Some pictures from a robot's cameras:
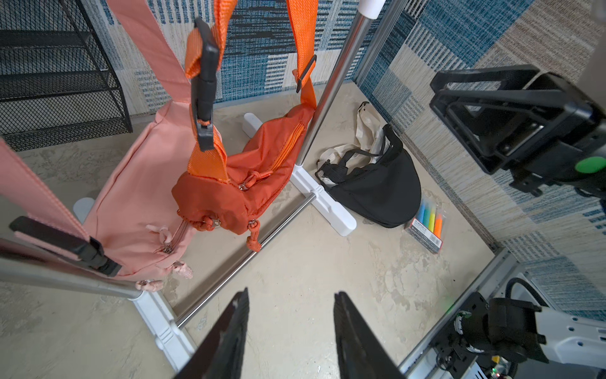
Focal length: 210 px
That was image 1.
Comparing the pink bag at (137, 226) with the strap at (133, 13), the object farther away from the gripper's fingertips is the pink bag.
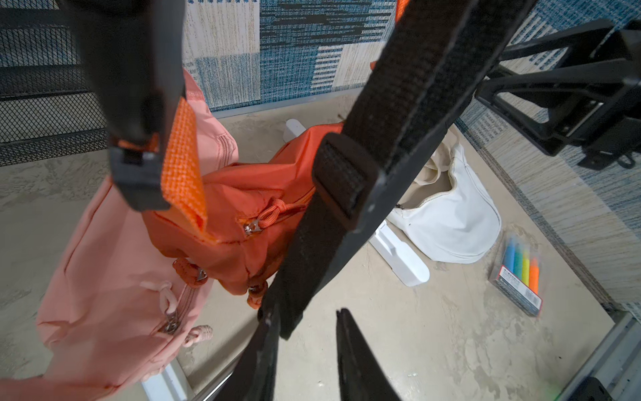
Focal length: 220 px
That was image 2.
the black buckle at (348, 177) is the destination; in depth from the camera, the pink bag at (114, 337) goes closer
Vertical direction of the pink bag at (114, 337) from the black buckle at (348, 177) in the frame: down
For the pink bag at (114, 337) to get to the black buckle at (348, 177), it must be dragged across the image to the right.
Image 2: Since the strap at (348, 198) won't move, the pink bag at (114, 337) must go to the right in the image to meet it.
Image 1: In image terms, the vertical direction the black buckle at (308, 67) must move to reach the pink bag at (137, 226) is down.
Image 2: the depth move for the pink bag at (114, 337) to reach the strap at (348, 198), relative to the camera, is closer
